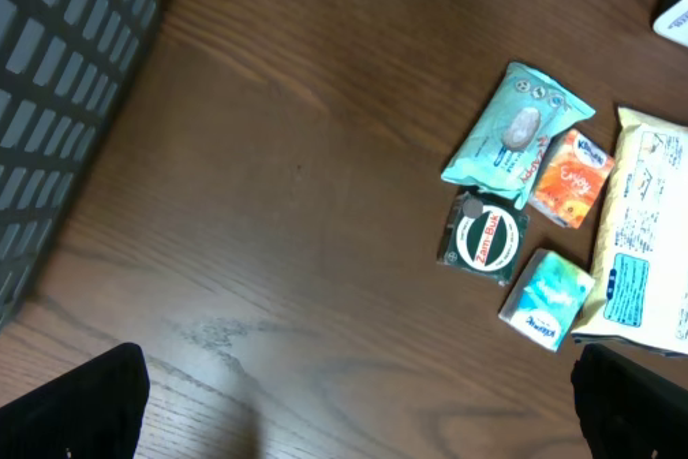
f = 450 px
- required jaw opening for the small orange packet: 52 mm
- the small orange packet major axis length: 76 mm
